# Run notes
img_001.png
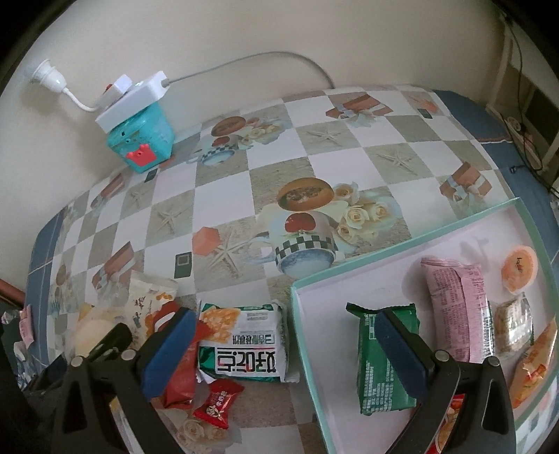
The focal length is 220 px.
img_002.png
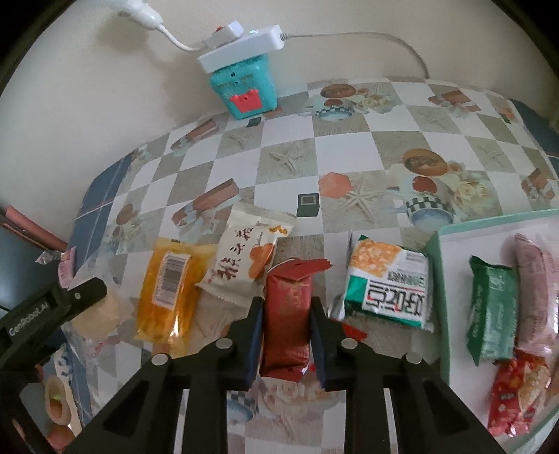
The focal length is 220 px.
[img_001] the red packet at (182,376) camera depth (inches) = 4.6
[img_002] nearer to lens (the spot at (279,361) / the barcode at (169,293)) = spot at (279,361)
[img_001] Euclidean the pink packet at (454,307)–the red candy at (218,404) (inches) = 7.0
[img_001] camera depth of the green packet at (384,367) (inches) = 4.1
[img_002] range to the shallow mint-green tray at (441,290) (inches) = 4.4
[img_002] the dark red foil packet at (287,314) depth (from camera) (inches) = 4.0
